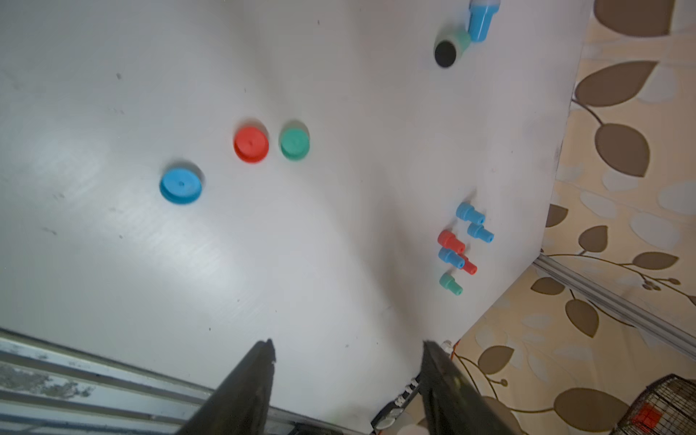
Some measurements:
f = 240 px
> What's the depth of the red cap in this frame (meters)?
0.196
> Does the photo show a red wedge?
No.
